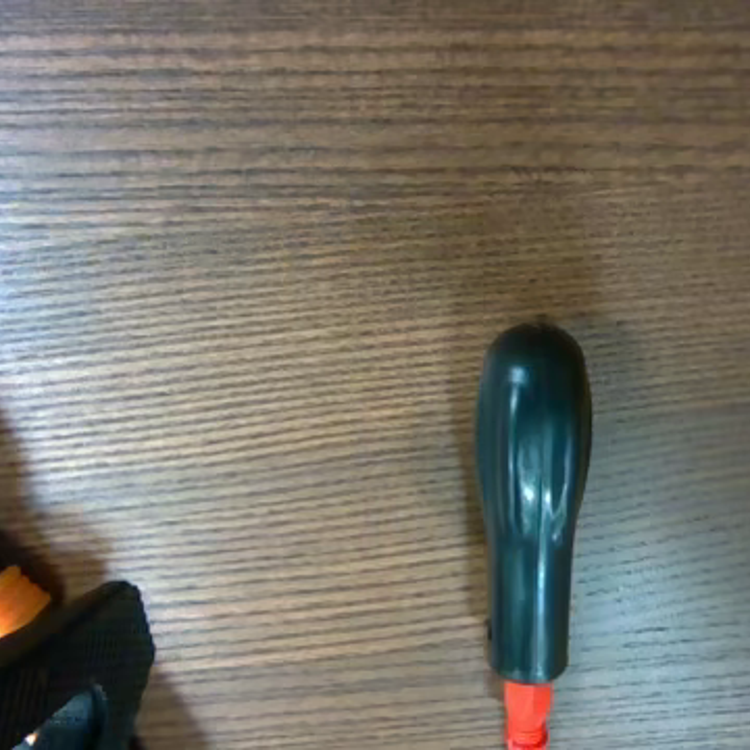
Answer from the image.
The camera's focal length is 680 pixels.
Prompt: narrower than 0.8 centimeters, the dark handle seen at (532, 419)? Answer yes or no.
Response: No

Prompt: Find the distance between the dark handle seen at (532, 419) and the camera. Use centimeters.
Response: 12.8 centimeters

